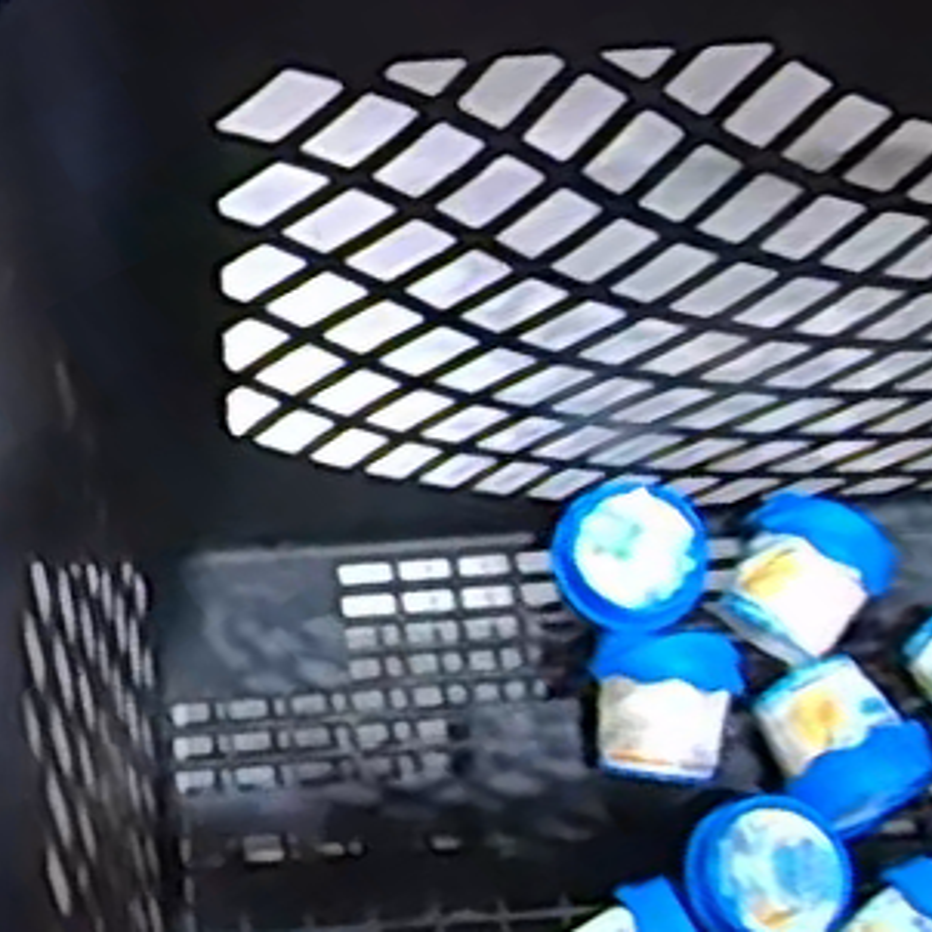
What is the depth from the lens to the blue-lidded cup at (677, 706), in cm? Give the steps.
Edges: (595, 686), (745, 686)
True size parallel to the image plane ≈ 6.9 cm
Apparent size = 745 - 595 = 150 px
Focal length ≈ 1750 px
Distance = focal length * true size / apparent size = 1750 * 6.9 / 150 = 80.5 cm
